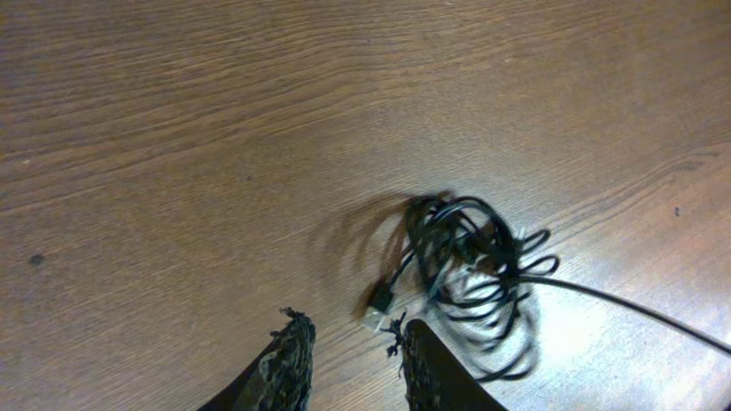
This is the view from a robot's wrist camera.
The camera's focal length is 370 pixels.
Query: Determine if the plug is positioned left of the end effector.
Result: No
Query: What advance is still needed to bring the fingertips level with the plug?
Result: About 13.3 cm, forward only.
